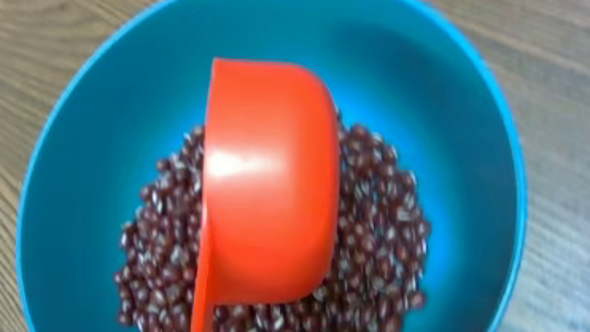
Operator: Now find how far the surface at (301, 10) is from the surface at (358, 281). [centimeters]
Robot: It's about 10.3 centimeters.
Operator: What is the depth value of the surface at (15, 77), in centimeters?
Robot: It's 34.6 centimeters away.
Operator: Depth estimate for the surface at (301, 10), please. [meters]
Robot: That's 0.197 meters.
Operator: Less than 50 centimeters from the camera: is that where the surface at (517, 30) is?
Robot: yes
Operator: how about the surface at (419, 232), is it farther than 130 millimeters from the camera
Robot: yes
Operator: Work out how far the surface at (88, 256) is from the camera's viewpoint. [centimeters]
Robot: Somewhere near 20.3 centimeters.
